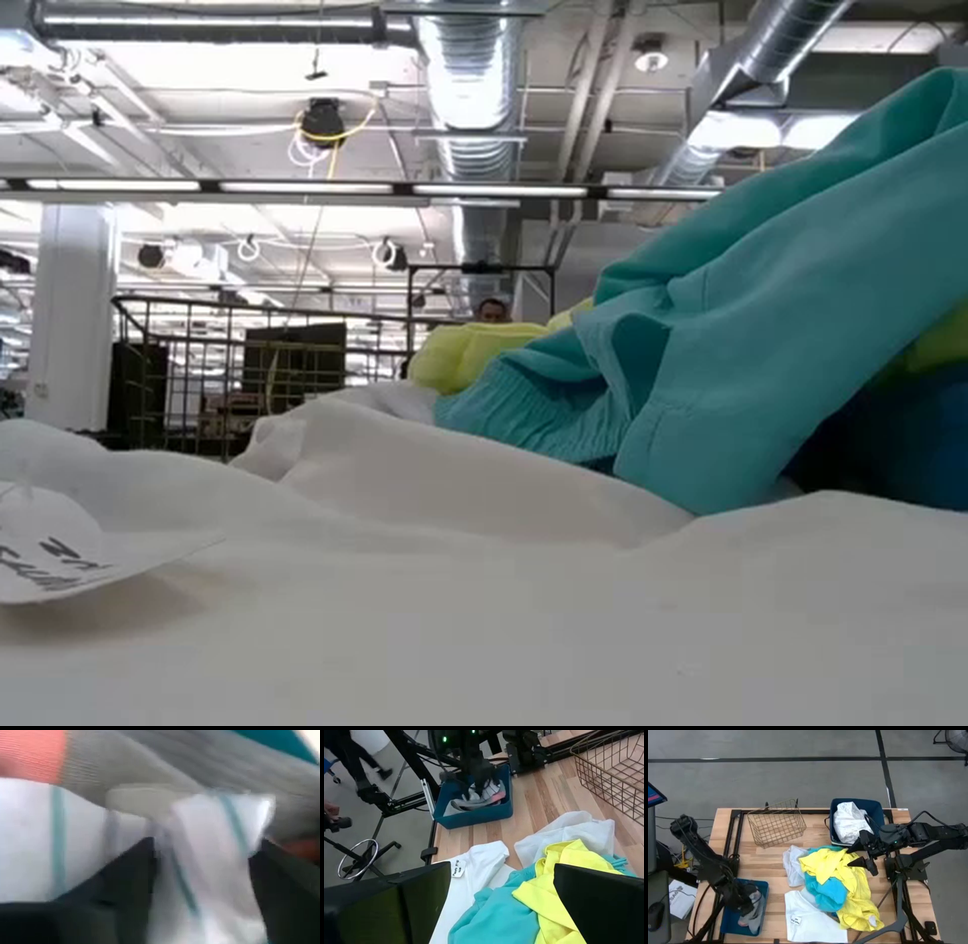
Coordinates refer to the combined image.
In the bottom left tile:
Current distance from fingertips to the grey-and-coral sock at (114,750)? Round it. 5 cm
